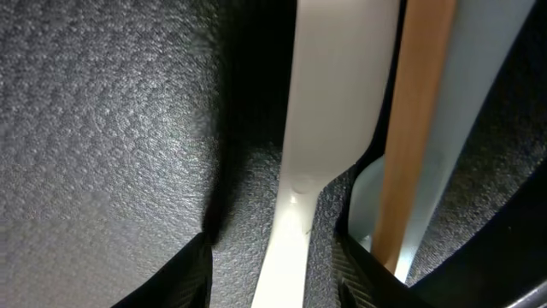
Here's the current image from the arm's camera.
The lateral offset of the wooden chopstick near (417, 129) from the gripper fingertips is 4 cm to the right.
On the wrist cam picture, the pale spoon near (329, 103) is away from where the fingers aim, vertically, by 5 cm up.
Judging by the wrist camera, the tool tip reaches alignment with the wooden chopstick near (417, 129) by moving up.
